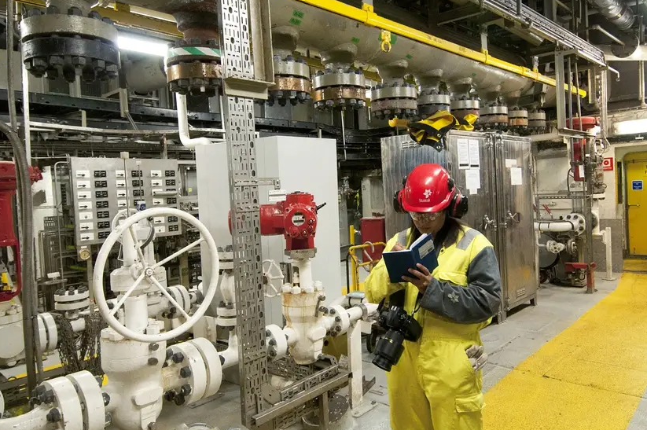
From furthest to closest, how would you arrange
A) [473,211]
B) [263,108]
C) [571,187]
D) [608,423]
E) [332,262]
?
[263,108] > [571,187] > [473,211] > [332,262] > [608,423]

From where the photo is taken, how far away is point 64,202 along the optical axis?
17.4ft

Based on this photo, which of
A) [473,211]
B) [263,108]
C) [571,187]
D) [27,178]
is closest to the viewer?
[27,178]

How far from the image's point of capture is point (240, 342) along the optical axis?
6.73 ft

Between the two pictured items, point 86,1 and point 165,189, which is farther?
point 165,189

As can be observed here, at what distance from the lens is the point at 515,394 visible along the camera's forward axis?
3.31 metres

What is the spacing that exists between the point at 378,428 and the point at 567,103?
223 inches

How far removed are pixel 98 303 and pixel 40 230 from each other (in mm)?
3892

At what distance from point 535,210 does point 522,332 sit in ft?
7.82

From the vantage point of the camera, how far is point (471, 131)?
4818 millimetres

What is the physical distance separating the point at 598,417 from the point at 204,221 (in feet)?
10.4

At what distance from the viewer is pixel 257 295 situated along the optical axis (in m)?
2.09

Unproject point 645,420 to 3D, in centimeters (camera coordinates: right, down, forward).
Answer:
(201, 128, 284)

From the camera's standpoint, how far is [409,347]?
1955 millimetres

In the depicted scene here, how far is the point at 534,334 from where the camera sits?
4.57 meters

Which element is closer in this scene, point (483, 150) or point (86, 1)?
point (86, 1)

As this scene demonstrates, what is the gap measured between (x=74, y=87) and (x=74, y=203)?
6.45 ft

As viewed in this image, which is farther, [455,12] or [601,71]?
[601,71]

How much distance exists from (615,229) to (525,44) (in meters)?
3.65

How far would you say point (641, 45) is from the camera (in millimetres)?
6373

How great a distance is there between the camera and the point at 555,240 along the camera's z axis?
20.9ft

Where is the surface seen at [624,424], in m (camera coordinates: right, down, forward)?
(1.85, 1.29, 2.80)

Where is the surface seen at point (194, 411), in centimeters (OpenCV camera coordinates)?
(-91, 140, 344)
